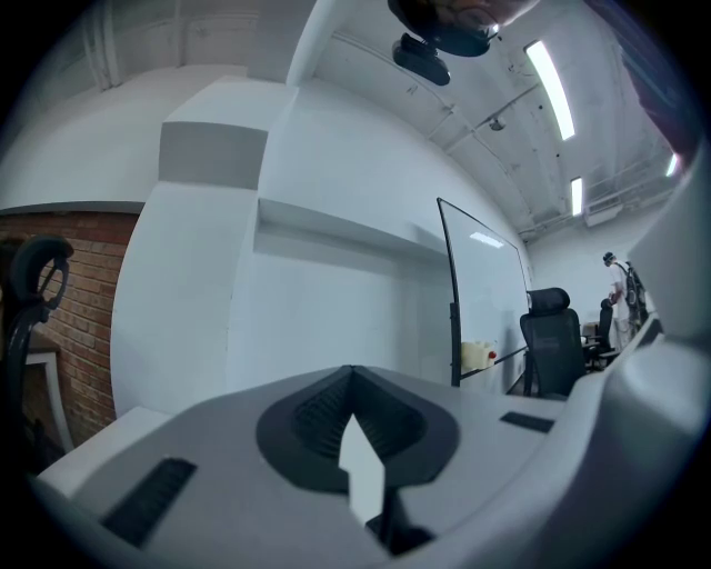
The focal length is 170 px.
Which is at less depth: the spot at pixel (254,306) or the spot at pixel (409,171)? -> spot at pixel (254,306)
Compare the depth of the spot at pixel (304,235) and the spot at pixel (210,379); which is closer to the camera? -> spot at pixel (210,379)
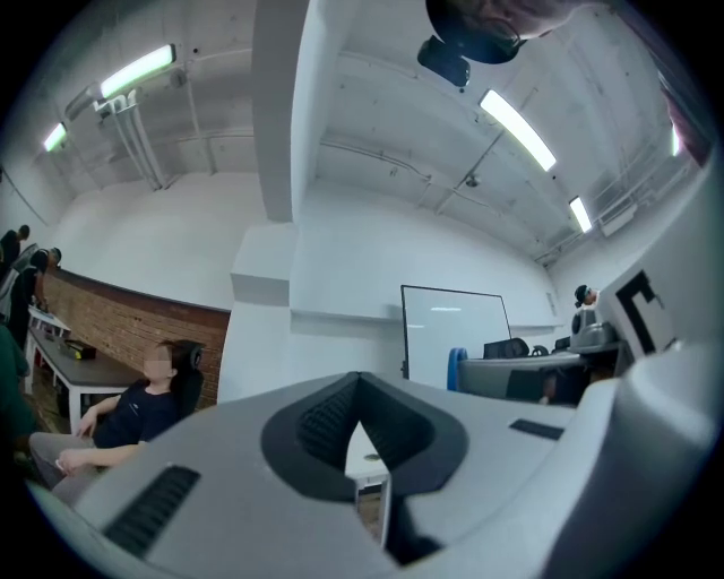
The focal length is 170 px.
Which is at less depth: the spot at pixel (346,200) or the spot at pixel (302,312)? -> spot at pixel (302,312)
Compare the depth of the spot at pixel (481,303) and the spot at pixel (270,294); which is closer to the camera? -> spot at pixel (270,294)
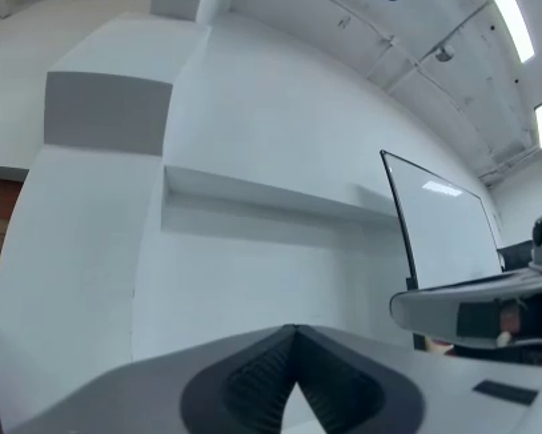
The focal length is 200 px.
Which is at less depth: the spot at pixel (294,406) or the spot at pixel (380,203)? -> spot at pixel (294,406)
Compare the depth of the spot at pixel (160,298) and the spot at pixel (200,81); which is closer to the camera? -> spot at pixel (160,298)
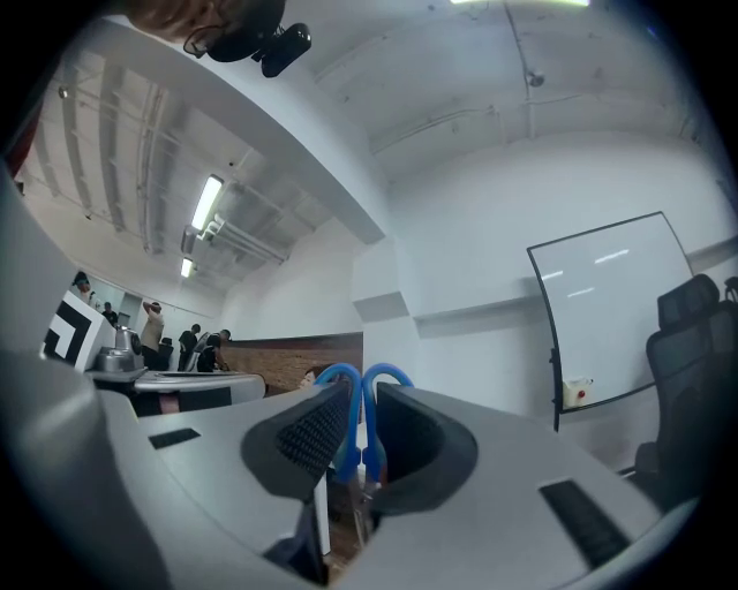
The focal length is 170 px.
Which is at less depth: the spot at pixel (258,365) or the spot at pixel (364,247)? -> spot at pixel (364,247)
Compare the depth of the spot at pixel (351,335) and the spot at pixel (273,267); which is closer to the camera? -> spot at pixel (351,335)
